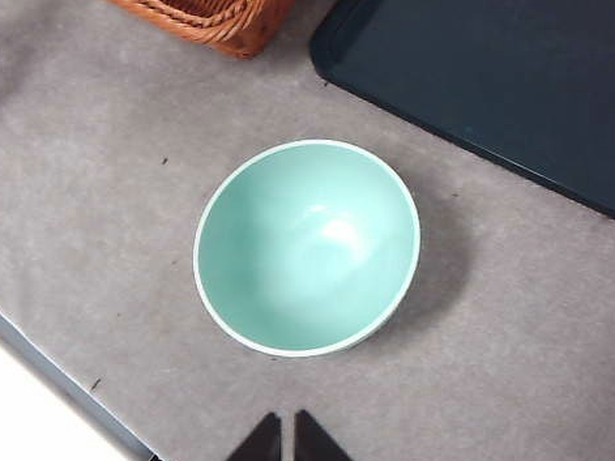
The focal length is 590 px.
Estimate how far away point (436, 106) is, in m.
0.36
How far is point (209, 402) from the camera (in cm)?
35.1
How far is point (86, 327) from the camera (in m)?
0.39
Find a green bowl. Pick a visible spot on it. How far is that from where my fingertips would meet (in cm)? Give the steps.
Where the fingertips would meet: at (289, 430), depth ~ 12.3 cm
Green bowl: at (308, 247), depth ~ 35.6 cm
Forward = object depth - fingertip depth = 35.6 - 12.3 = 23.3 cm
Right of the fingertips ~ 1.4 cm
Down from the fingertips ~ -5.5 cm
Distance = sqrt(forward**2 + right**2 + down**2) = sqrt(23.3**2 + 1.4**2 + (-5.5)**2) = 24.0 cm
